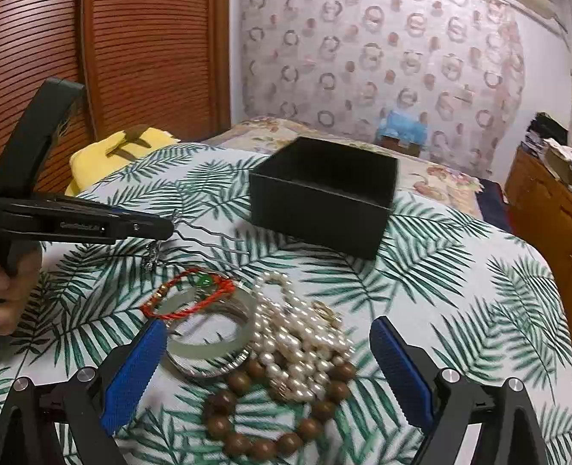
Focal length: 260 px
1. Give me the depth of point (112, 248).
It's about 22.6 cm away.
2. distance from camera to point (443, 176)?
Somewhere near 111.4 cm.
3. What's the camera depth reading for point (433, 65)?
Approximately 142.7 cm.
